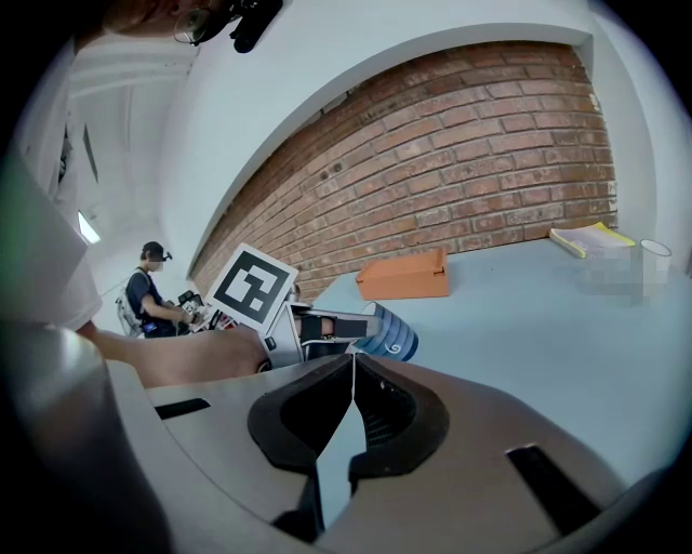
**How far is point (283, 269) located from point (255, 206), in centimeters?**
They're about 95.7 centimeters apart.

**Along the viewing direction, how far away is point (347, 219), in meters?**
Point (347, 219) sits about 0.645 meters away.

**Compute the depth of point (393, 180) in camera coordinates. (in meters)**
Point (393, 180) sits about 0.502 meters away.

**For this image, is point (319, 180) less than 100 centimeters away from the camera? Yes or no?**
yes

